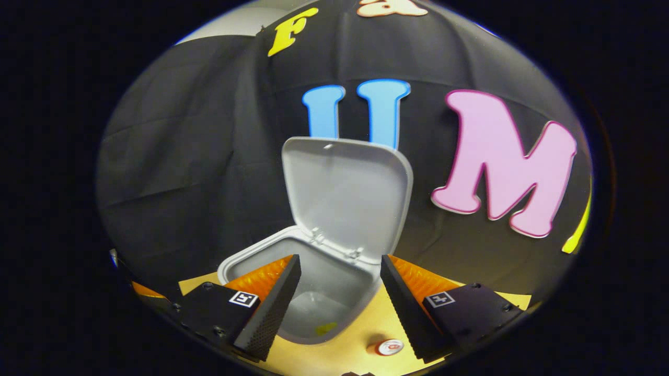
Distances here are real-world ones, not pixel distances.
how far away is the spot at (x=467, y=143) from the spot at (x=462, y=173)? 7.3 cm.
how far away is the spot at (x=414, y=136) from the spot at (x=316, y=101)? 29.4 cm.
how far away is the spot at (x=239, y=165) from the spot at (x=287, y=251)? 51.5 cm.
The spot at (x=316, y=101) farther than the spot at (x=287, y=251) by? 10.4 cm.
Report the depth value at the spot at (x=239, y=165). 61.5 cm.
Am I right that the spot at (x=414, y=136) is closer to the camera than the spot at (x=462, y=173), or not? No.
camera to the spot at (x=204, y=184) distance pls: 59.6 cm.
